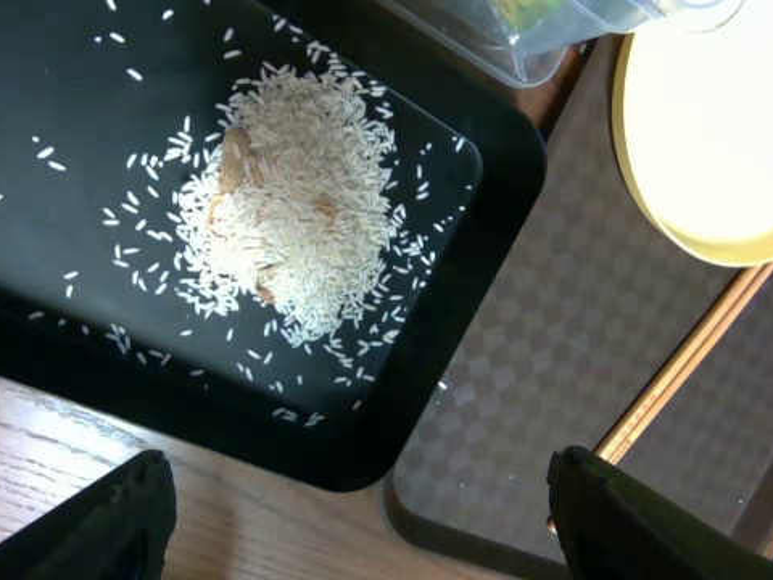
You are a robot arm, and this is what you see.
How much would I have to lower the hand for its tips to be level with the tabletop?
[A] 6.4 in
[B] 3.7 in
[A]
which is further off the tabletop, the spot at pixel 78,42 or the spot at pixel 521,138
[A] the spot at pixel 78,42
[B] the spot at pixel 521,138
[B]
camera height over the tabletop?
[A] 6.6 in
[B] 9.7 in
[B]
